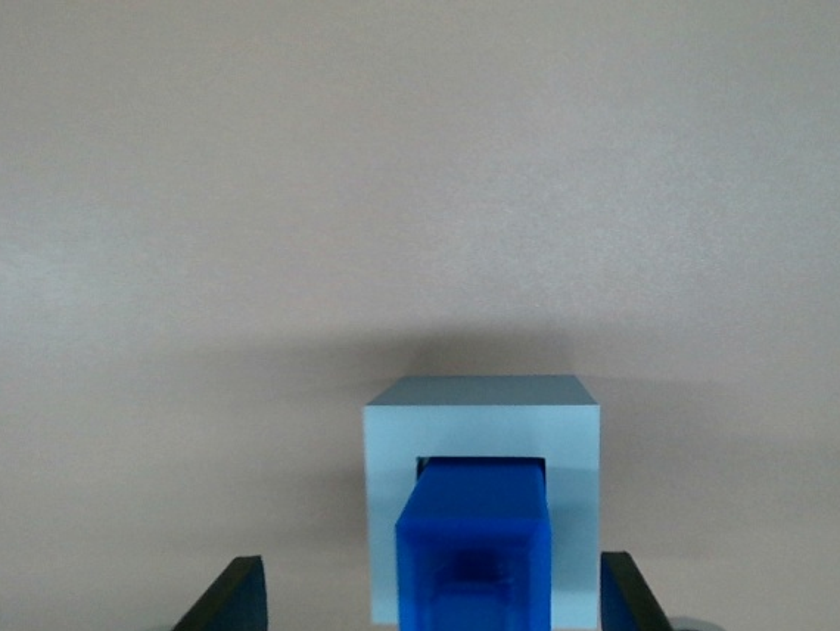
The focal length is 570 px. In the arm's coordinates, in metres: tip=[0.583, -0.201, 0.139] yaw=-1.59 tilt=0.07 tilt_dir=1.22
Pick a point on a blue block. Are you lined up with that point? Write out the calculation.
Blue block: pixel (472, 530)
Spot straight below the gripper: (442, 534)
Offset right in the picture ~ 0.009 m
Offset up in the picture ~ 0.001 m
Picture right, in the arm's axes = (cos(yaw), sin(yaw)) = (cos(-1.59), sin(-1.59)) = (-0.019, -1.000)
Picture up, in the arm's axes = (-sin(yaw), cos(yaw)) = (1.000, -0.019)
Move = offset right * picture right + offset up * picture up = 0.009 * (-0.019, -1.000) + 0.001 * (1.000, -0.019) = (0.001, -0.009) m
New position = tip + move = (0.583, -0.201) + (0.001, -0.009) = (0.584, -0.210) m
Length of the move = sqrt(0.001**2 + (-0.009)**2) = 0.009 m
Lined up (within 0.02 m)? 0.009 < 0.02, so yes
